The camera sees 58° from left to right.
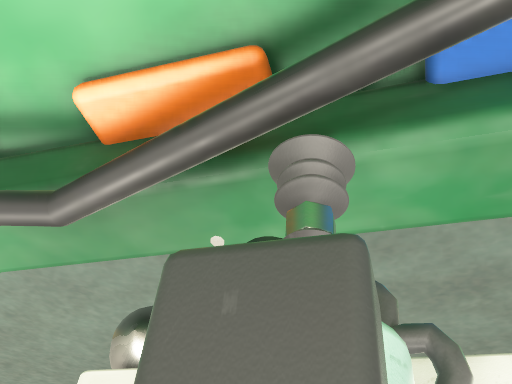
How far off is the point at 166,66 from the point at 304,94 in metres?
0.080

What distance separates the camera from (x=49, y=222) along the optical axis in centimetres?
19.3

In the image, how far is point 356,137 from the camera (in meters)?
0.178

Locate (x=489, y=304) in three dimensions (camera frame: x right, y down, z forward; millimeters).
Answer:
(976, 470, 1945)

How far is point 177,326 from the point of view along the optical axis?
6.3 centimetres

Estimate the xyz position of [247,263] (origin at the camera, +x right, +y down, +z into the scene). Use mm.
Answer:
(-1, 10, 67)

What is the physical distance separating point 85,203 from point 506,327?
7.589 ft

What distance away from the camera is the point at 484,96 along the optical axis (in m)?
0.172

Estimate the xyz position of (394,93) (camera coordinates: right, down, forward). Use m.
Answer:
(0.056, -0.040, 0.187)

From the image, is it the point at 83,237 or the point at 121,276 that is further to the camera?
the point at 121,276

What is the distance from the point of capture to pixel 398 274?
6.011 ft

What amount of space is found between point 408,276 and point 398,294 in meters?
0.141

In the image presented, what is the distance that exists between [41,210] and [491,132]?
0.578 ft

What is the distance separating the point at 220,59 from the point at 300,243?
135 millimetres

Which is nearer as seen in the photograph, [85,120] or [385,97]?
[385,97]

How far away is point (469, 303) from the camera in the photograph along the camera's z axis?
1.951 meters

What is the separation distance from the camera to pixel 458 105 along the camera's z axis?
172 mm

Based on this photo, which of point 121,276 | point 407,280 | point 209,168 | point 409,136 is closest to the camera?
point 409,136

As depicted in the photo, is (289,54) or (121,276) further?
(121,276)

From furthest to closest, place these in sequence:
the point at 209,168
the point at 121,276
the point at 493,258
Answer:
the point at 121,276
the point at 493,258
the point at 209,168

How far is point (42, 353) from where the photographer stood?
107.11 inches

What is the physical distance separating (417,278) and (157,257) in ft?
3.411

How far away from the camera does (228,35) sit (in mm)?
188
